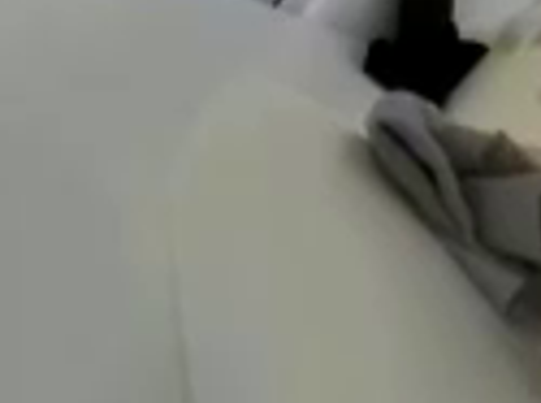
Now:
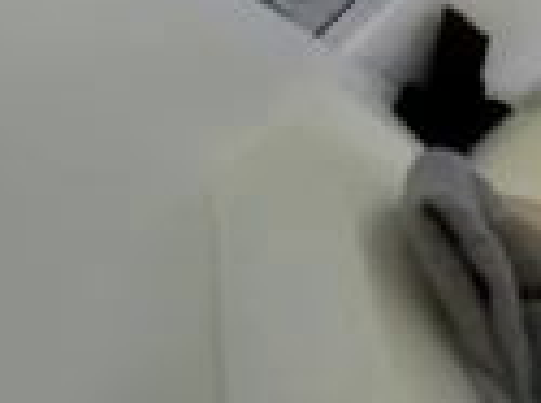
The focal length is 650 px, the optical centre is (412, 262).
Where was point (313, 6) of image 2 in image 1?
out of view
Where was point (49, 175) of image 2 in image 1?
out of view
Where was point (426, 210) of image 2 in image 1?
moved
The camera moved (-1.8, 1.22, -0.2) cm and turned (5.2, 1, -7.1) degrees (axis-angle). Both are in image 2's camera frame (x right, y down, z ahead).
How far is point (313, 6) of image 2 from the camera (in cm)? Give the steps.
Same point in image 1: out of view, so can't triangulate
Depth by eye: about 53.7 cm
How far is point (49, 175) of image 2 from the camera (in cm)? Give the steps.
Same point in image 1: out of view, so can't triangulate
Depth by eye: about 16.1 cm
